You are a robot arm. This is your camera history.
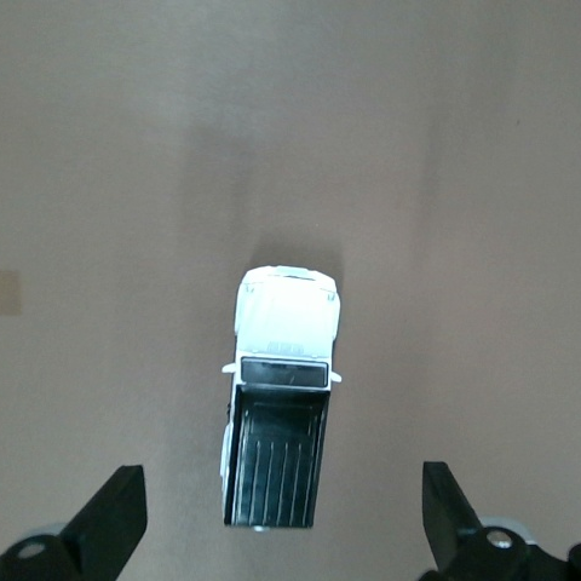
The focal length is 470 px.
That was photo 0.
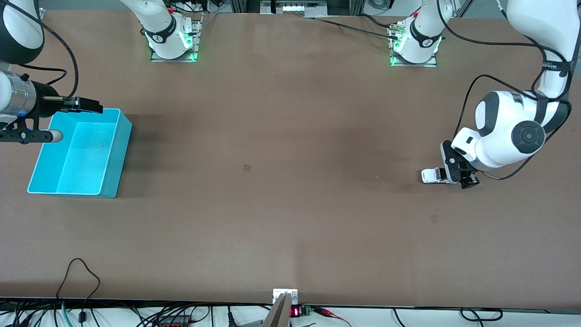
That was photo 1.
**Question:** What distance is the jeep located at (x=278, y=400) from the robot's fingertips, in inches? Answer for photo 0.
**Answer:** roughly 2.1 inches

